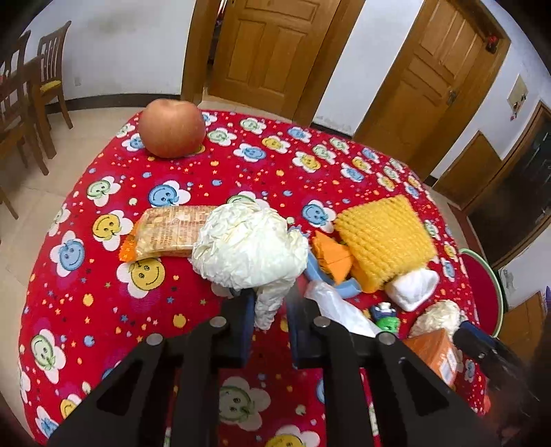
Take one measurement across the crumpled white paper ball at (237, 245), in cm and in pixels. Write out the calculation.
Actual size ~ 5.5 cm
Edges: (206, 219), (290, 289)
Apparent size = sqrt((290 - 206)**2 + (289 - 219)**2) = 109 px
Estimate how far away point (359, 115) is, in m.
1.307
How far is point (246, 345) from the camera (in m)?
0.071
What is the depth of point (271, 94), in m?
1.432
